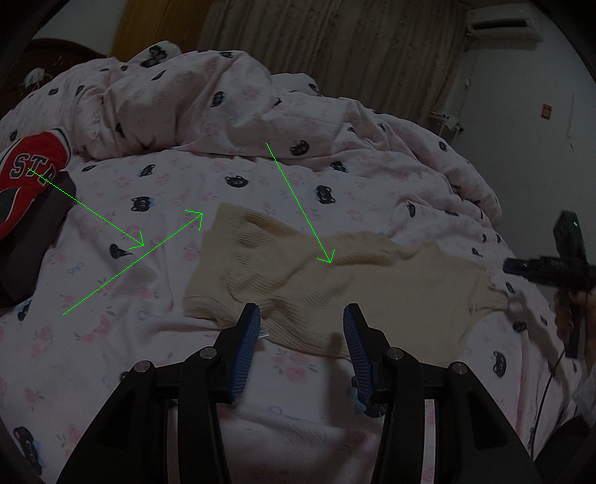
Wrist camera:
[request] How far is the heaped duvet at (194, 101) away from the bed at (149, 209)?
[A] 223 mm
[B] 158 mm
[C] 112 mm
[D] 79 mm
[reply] A
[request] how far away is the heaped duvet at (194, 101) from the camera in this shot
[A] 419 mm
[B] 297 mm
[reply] B
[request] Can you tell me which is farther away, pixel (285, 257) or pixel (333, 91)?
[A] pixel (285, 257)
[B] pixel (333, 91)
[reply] B
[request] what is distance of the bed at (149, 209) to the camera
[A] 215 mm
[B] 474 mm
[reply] A
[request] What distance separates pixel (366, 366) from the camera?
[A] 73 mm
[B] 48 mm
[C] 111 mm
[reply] A
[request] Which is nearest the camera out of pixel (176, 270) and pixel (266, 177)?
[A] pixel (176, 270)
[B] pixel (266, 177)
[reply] A
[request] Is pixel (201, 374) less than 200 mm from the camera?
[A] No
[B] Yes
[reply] B
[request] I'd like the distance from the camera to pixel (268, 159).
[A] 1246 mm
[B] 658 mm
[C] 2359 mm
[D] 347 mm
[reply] D
